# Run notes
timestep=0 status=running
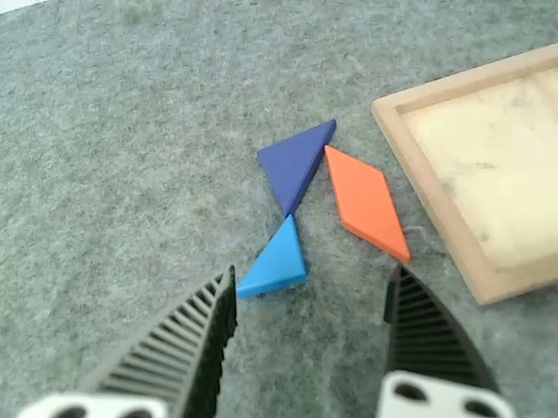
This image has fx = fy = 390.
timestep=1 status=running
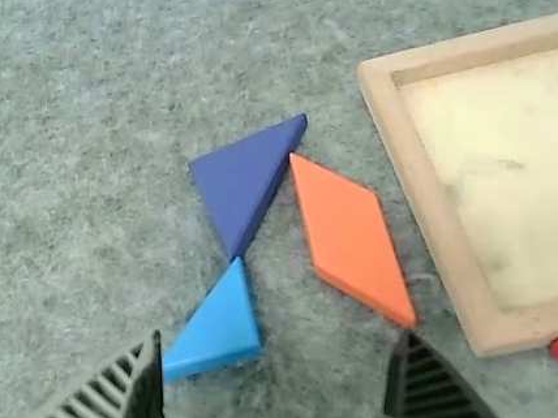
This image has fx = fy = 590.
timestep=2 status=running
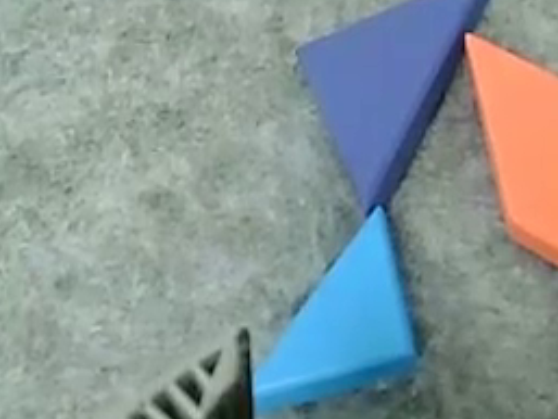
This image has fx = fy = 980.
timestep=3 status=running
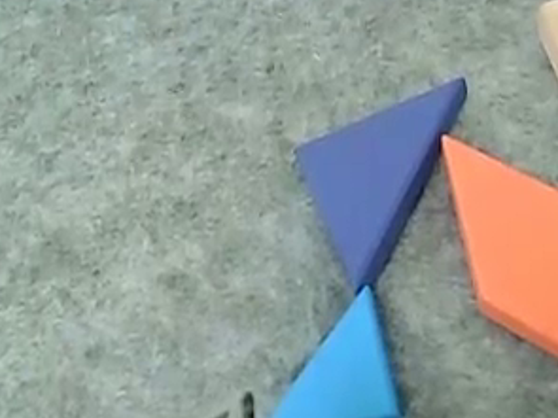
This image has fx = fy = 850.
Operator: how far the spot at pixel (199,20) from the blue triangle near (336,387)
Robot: 134 mm
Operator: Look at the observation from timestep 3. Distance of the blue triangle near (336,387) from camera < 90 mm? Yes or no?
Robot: no
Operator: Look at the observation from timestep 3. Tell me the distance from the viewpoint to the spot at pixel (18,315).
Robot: 219 mm
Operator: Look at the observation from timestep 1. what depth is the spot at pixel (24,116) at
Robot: 249 mm
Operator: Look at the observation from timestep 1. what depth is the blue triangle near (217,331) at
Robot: 176 mm
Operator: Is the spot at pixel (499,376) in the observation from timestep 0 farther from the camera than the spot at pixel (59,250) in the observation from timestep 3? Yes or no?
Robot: no
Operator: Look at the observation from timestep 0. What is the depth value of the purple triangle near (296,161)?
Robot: 211 mm
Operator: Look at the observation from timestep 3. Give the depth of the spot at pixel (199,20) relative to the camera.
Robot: 266 mm
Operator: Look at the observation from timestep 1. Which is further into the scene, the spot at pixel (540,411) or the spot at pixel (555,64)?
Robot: the spot at pixel (555,64)
